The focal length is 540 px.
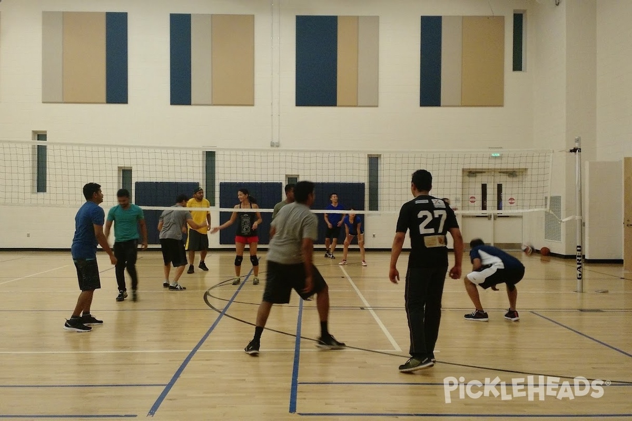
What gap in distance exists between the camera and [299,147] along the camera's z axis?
17.2m

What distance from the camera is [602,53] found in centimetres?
1433

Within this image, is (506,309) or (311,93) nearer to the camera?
(506,309)

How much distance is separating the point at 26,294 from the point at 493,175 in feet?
43.8

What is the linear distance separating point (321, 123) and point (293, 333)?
1173 cm

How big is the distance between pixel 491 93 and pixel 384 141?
373cm

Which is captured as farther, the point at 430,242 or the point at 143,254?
the point at 143,254

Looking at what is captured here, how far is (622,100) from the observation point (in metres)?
13.3

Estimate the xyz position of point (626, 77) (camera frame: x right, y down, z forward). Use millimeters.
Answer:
(7605, -3252, 13109)

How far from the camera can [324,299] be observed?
546 cm

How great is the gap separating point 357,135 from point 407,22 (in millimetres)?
3919

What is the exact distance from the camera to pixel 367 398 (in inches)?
162

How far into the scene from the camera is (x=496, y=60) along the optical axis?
17.1 metres

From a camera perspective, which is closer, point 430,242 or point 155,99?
point 430,242

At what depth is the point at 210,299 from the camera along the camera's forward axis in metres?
8.57

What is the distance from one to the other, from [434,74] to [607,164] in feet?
19.5

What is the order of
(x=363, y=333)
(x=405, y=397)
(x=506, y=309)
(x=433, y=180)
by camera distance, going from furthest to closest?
(x=433, y=180) → (x=506, y=309) → (x=363, y=333) → (x=405, y=397)

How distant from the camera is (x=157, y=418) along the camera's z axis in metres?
3.70

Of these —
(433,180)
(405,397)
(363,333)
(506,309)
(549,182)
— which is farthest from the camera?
(433,180)

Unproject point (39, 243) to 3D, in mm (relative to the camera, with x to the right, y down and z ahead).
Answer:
(-8817, 1049, 17078)

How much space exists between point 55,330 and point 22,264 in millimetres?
8513

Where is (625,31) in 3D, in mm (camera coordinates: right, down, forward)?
(7580, -4393, 13133)

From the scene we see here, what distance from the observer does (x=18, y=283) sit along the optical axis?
10344 mm
